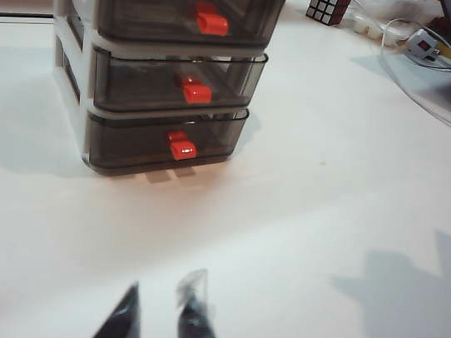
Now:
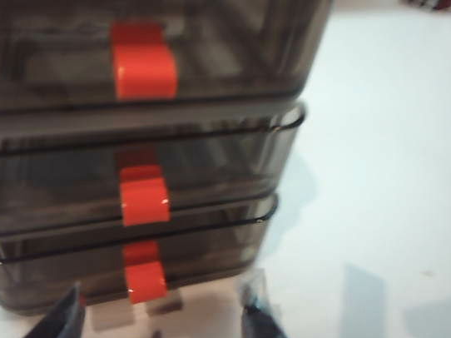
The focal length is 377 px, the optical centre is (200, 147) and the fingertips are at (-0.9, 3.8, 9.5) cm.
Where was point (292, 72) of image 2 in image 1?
[263, 36]
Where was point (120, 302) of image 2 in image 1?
[159, 171]
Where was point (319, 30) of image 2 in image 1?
[276, 16]
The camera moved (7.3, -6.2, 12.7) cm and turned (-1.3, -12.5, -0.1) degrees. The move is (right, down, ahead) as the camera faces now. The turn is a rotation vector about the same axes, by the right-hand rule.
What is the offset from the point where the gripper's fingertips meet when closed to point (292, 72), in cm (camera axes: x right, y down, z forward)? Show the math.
Same point in image 1: (263, 36)
Lens distortion: small
With the camera's turn undone = (263, 36) rotated by (1.3, 12.5, 0.1) degrees = (353, 19)
Shift in x = 353 - 292 = 61 px
Pixels from centre = 353 - 200 = 153 px
Depth = (focal length * move right - pixels from centre * move ahead) / shift = (377 * 7.3 - 153 * 12.7) / 61 = (2752.1 - 1943.1) / 61 = 809 / 61 = 13.3 cm
Right of the camera = (x - centre x) * depth / focal length = (292 - 200) * 13.3 / 377 = 3.2 cm
Down from the camera = (y - centre y) * depth / focal length = (72 - 147) * 13.3 / 377 = -2.6 cm
Offset = (right, down, depth) - fingertips = (3.2, -2.6, 13.3) - (-0.9, 3.8, 9.5) = (4.1, -6.4, 3.8) cm
If I closed now, would that point be between the fingertips? no
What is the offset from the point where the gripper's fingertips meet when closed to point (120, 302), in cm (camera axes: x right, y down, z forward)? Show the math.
Same point in image 1: (159, 171)
Lens distortion: small
With the camera's turn undone = (159, 171) rotated by (1.3, 12.5, 0.1) degrees = (242, 162)
Shift in y = 162 - 302 = -140 px
Pixels from centre = 162 - 147 = 15 px
Depth = (focal length * move down - pixels from centre * move ahead) / shift = (377 * (-6.2) - 15 * 12.7) / (-140) = (-2337.4 - 190.5) / (-140) = -2527.9 / (-140) = 18.1 cm
Right of the camera = (x - centre x) * depth / focal length = (120 - 200) * 18.1 / 377 = -3.8 cm
Down from the camera = (y - centre y) * depth / focal length = (302 - 147) * 18.1 / 377 = 7.4 cm
Offset = (right, down, depth) - fingertips = (-3.8, 7.4, 18.1) - (-0.9, 3.8, 9.5) = (-2.9, 3.6, 8.6) cm
If I closed now, would that point be between the fingertips? no
